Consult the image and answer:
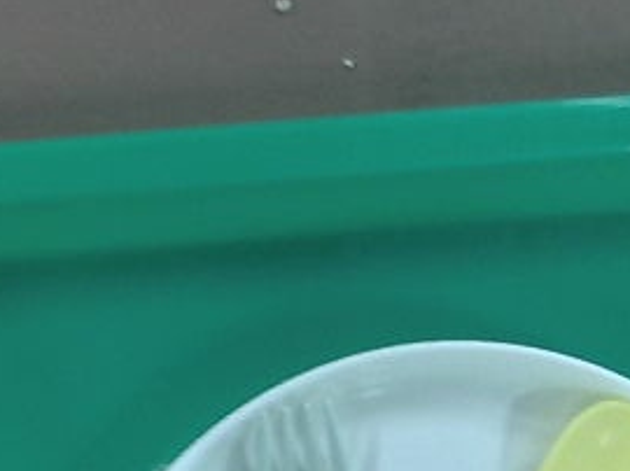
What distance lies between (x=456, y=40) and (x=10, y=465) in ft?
0.516

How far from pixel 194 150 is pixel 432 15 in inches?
3.32

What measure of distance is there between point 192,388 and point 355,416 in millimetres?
41

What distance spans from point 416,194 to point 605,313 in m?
0.062

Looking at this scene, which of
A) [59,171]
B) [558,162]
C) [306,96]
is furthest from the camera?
[306,96]

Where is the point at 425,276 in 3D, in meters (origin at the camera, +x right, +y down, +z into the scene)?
(0.028, 0.010, 0.280)

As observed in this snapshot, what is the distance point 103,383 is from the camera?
10.45 inches

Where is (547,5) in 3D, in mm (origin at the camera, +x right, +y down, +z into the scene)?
(61, -61, 293)

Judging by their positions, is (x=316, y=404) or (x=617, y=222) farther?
(x=617, y=222)

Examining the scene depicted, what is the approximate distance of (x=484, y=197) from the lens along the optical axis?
0.272 metres

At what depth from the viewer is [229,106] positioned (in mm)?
278

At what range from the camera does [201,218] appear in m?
0.259

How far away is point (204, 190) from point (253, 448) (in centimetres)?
6.2

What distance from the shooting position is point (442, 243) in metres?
0.282

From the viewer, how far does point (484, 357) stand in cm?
26.1

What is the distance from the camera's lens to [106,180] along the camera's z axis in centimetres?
23.8

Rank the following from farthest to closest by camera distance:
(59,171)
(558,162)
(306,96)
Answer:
(306,96) → (558,162) → (59,171)

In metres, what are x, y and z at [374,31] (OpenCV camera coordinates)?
(0.015, -0.053, 0.286)

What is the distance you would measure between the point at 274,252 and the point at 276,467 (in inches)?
2.12

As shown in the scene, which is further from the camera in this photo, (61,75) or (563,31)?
(563,31)

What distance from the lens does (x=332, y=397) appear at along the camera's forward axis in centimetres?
25.6

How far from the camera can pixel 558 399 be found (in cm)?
26.9

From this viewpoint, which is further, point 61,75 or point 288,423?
point 61,75
